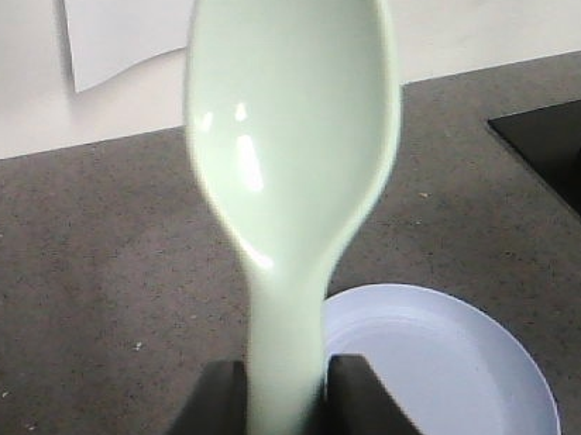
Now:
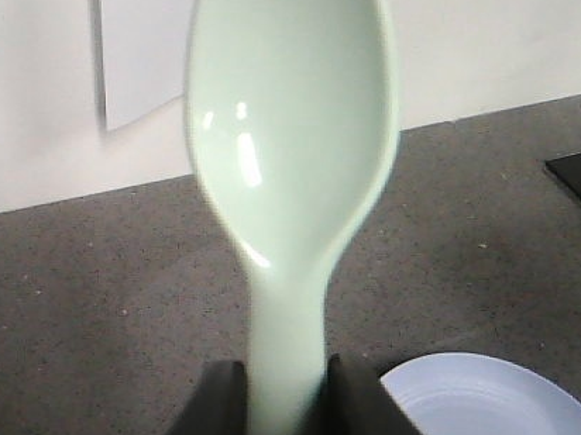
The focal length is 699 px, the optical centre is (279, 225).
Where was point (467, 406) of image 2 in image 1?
[400, 332]
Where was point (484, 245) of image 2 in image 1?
[425, 195]
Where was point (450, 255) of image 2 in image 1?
[393, 203]
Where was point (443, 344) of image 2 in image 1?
[381, 279]
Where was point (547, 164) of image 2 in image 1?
[490, 122]
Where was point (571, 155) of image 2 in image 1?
[514, 114]
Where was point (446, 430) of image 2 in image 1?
[379, 352]
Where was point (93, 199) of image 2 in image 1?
[56, 153]
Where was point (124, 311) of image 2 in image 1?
[83, 253]
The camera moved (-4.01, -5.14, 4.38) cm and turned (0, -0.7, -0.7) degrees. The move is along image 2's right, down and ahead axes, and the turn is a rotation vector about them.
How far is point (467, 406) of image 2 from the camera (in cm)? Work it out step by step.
In image 1: (400, 332)
Lens distortion: small
With the camera's turn undone = (400, 332) rotated by (0, 0.7, 0.7) degrees = (407, 334)
Parallax in y = 334 − 406 = -72 px
Pixels from centre = 334 − 225 = 109 px
Depth = (focal length × move down − pixels from centre × move ahead) / parallax = (699 × (-5.14) − 109 × 4.38) / (-72) = (-3592.86 − 477.42) / (-72) = -4070.28 / (-72) = 56.5 cm
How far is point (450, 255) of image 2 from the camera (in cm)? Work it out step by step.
In image 1: (393, 203)
Lens distortion: small
With the camera's turn undone = (393, 203) rotated by (0, 0.7, 0.7) degrees = (402, 204)
Parallax in y = 204 − 255 = -51 px
Pixels from centre = 204 − 225 = -21 px
Depth = (focal length × move down − pixels from centre × move ahead) / parallax = (699 × (-5.14) − (-21) × 4.38) / (-51) = (-3592.86 − (-91.98)) / (-51) = -3500.88 / (-51) = 68.6 cm
